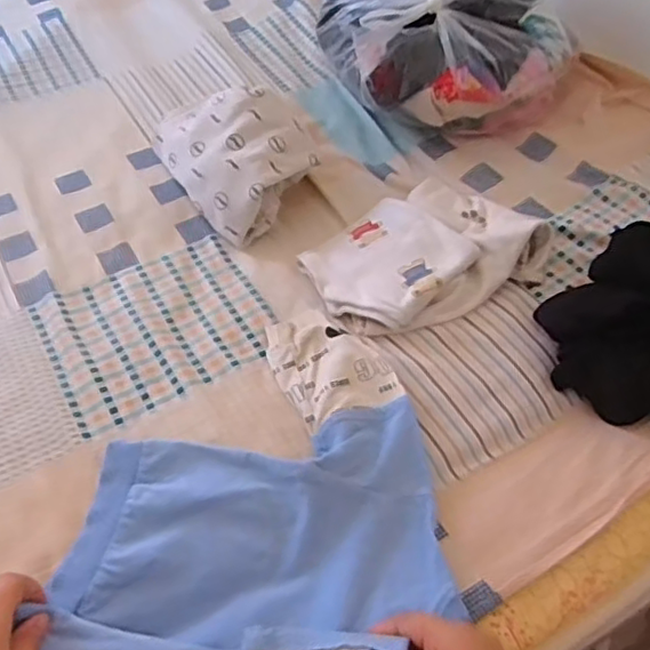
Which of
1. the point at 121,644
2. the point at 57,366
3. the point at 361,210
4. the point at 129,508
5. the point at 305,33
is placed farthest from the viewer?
the point at 305,33

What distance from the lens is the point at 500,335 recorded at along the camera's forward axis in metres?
0.641

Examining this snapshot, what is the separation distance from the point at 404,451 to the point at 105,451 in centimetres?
24.3

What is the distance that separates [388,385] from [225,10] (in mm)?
740

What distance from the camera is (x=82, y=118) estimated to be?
899mm

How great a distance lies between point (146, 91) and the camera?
0.936 m

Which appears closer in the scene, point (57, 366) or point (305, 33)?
point (57, 366)

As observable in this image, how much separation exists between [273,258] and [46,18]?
0.643m

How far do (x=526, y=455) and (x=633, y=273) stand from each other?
0.182 m

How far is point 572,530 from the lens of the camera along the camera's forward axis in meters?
0.531

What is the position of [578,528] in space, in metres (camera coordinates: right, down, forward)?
(0.195, 0.157, 0.532)

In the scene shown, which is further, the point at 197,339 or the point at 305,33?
the point at 305,33

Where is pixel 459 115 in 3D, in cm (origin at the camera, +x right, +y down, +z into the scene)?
(15.1, -23.4, 77.3)

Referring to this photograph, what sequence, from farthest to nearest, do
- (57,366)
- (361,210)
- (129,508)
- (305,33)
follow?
(305,33) → (361,210) → (57,366) → (129,508)

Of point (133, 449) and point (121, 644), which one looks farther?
point (133, 449)

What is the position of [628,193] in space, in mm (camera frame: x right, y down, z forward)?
(330, -142, 748)

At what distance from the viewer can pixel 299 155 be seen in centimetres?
74.7

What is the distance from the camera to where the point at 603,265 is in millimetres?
612

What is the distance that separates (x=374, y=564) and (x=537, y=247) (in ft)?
1.171

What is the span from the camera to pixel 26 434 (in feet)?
1.933

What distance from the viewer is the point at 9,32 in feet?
3.422

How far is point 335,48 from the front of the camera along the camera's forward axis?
0.835m

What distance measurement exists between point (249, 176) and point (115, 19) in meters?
0.520
